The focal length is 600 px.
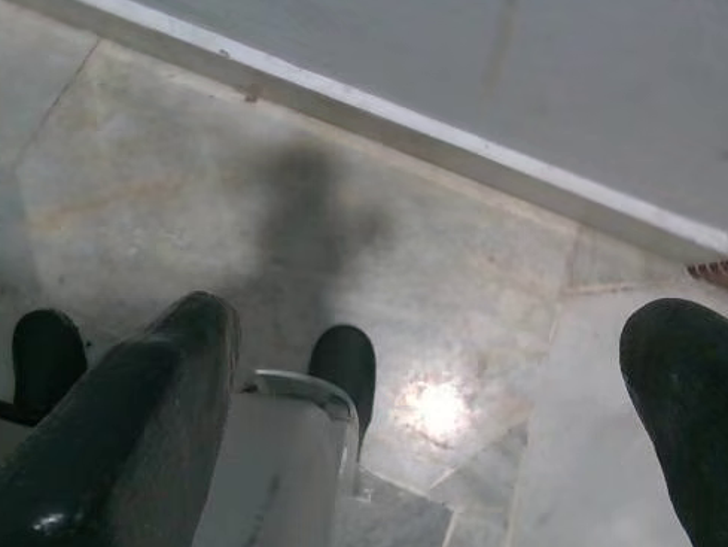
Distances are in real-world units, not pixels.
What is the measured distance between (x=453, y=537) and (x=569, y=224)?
0.355 metres

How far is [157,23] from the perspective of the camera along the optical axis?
0.578 metres

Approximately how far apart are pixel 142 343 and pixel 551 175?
0.529m

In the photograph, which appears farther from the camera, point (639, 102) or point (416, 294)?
point (416, 294)

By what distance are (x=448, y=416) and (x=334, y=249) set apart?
21.5cm

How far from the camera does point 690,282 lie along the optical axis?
0.637m

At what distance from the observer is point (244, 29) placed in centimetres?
52.8

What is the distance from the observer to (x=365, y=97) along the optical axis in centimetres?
56.3

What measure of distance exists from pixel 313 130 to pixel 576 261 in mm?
318

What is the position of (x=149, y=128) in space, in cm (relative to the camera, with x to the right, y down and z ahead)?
(-23.2, -15.6, 66.1)

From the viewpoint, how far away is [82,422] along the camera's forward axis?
0.064m

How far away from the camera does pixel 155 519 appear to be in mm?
68

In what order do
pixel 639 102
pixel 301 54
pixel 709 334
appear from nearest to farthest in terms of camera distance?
pixel 709 334 → pixel 639 102 → pixel 301 54

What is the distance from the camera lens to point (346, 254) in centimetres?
64.5

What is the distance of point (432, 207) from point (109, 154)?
35.5 cm

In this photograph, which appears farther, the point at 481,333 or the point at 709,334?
the point at 481,333

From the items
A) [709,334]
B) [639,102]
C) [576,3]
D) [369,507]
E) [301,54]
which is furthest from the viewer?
[369,507]

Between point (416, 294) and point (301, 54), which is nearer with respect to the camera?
point (301, 54)

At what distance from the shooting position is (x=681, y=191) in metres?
0.478

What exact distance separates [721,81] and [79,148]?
1.998ft

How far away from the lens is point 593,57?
0.347 m

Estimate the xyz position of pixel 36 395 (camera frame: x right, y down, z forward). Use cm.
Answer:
(-32.9, 12.3, 60.7)

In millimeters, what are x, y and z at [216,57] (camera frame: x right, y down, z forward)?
(-142, -209, 590)
